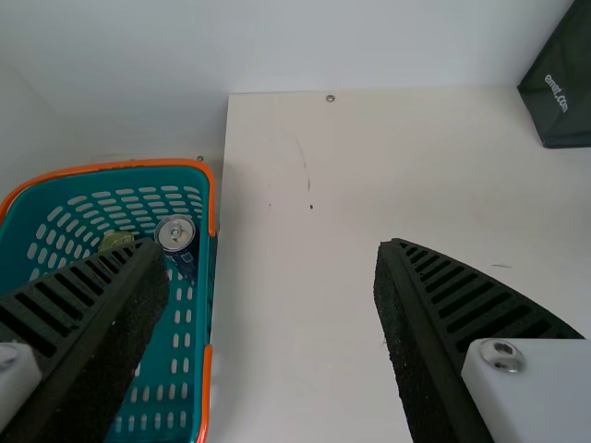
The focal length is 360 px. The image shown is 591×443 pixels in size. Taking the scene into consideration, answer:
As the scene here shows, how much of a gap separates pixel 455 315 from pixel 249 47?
0.529 metres

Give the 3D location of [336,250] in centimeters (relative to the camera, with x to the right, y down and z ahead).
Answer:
(5.4, 4.5, 47.1)

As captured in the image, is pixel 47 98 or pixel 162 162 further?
pixel 47 98

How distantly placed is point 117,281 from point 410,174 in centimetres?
48.4

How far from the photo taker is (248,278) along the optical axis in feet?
1.496

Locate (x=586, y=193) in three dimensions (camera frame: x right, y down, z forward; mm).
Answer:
(409, -32, 500)

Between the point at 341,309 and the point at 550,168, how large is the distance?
37.6 centimetres

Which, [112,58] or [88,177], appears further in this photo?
[112,58]

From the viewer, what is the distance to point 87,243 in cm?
56.4

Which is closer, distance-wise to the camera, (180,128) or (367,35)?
(367,35)

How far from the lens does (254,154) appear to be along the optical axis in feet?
1.783

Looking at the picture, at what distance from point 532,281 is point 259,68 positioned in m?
0.483

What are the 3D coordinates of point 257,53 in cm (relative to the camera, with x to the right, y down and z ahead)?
(-5.7, -24.2, 53.4)

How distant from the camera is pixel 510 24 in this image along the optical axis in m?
0.504

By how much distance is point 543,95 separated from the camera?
0.537 meters

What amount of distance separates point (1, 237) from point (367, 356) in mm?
452

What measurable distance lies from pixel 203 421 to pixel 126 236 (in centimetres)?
35.8

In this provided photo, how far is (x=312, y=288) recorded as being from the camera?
17.64 inches

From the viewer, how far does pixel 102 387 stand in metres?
0.077

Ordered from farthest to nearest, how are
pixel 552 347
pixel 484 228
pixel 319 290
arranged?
pixel 484 228, pixel 319 290, pixel 552 347

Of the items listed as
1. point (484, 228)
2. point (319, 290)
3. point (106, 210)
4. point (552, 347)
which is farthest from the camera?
point (106, 210)

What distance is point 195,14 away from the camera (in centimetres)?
47.9

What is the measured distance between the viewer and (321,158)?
537mm
